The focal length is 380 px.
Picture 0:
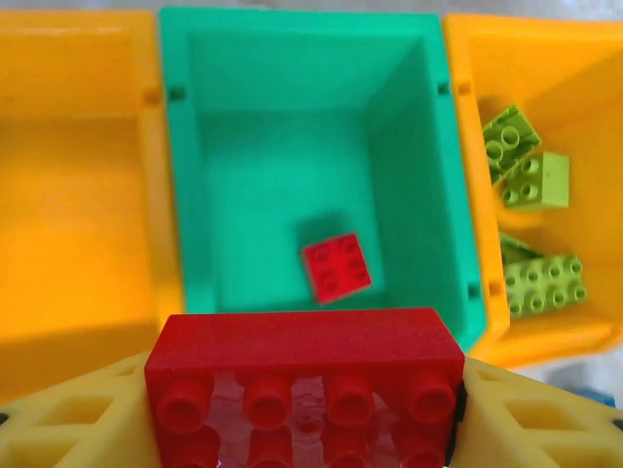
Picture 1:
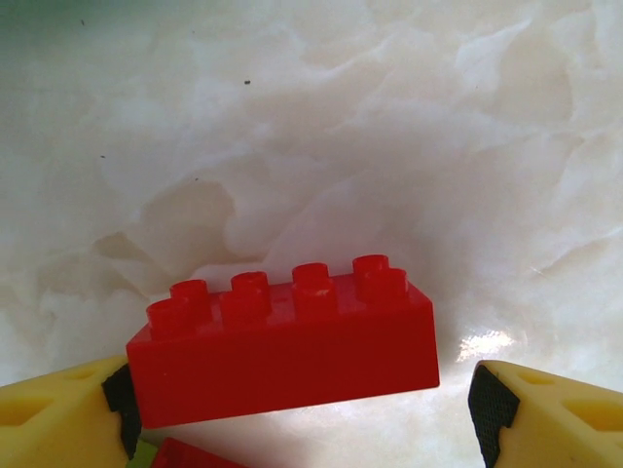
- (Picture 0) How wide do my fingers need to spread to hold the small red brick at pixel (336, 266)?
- 32 millimetres.
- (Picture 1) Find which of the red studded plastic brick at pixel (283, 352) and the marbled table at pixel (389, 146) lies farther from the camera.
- The marbled table.
